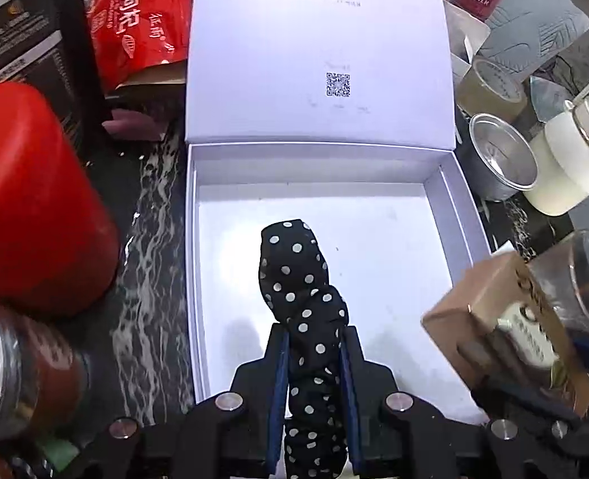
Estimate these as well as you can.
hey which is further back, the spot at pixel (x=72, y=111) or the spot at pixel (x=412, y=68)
spot at pixel (x=412, y=68)

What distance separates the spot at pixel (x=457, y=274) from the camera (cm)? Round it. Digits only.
28

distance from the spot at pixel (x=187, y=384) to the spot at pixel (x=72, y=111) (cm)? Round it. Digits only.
22

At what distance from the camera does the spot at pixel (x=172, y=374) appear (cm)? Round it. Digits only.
22

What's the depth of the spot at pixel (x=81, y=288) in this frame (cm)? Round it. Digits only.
20

